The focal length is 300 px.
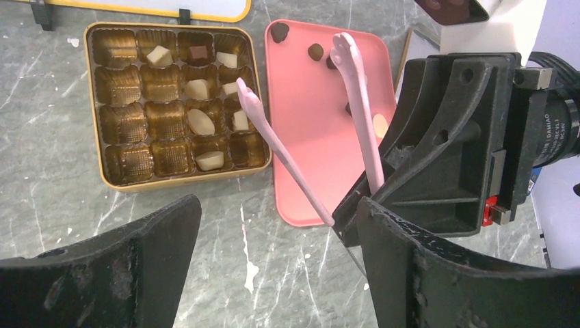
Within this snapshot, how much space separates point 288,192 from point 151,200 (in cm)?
17.5

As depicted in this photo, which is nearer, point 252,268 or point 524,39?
point 524,39

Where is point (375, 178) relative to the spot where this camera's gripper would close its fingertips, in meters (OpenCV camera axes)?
(0.057, -0.010, 0.025)

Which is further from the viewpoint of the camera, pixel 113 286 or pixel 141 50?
pixel 141 50

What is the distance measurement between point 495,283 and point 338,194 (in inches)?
15.57

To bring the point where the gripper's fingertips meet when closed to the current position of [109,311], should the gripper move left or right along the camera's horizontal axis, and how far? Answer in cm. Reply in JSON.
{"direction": "left", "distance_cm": 4.0}

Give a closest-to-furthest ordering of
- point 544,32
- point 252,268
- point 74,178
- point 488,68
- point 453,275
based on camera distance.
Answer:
point 453,275, point 488,68, point 74,178, point 252,268, point 544,32

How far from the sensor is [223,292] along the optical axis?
366mm

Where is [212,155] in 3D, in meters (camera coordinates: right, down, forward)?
(-0.092, -0.013, 0.355)

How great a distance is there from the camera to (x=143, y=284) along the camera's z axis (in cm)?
9.1

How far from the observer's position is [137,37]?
331mm

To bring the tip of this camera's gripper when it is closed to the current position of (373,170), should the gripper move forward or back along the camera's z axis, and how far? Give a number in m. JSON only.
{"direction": "forward", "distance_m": 0.022}

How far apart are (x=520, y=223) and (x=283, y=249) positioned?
0.502 meters

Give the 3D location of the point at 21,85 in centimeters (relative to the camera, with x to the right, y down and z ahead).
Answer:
(-29.8, -8.9, 32.5)

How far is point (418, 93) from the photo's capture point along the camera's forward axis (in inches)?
7.12

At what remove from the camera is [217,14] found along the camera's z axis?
38.6 centimetres

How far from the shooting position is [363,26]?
513 mm

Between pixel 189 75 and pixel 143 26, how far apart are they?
0.070m

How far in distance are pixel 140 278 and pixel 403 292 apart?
7.9cm

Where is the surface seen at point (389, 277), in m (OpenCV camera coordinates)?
(0.034, 0.037, 0.098)

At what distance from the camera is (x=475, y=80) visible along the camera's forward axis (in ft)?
0.472

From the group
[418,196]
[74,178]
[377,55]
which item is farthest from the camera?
[377,55]

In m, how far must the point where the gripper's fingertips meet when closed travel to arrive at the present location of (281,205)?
0.260

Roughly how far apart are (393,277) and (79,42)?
1.397 ft

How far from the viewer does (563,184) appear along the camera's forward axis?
597mm

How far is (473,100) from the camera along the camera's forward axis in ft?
0.475

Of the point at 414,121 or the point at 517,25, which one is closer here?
the point at 517,25
